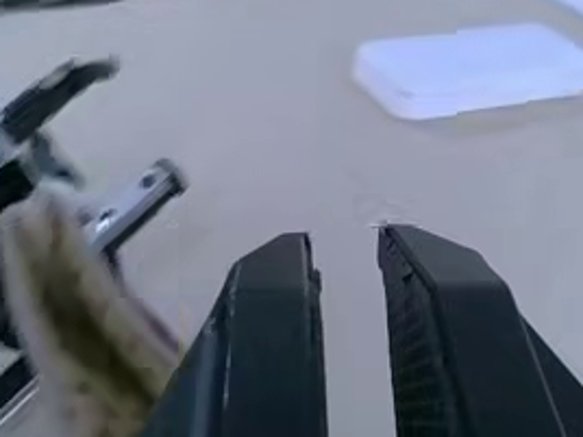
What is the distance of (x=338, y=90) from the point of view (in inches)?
24.96

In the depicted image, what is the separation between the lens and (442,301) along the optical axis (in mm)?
75

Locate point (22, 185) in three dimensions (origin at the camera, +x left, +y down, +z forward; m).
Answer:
(0.082, -0.010, 0.264)

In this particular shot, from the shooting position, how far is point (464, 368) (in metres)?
0.07

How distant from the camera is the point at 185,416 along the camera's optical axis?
65 mm

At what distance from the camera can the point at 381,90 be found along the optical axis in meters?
0.63

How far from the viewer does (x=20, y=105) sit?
269mm

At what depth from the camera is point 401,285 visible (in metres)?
0.09

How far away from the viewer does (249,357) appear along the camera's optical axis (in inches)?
2.68

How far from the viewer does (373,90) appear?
25.03 inches

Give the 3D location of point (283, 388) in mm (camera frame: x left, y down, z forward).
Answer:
(1, 13, 65)

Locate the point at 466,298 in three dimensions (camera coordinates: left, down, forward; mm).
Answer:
(-15, 7, 75)
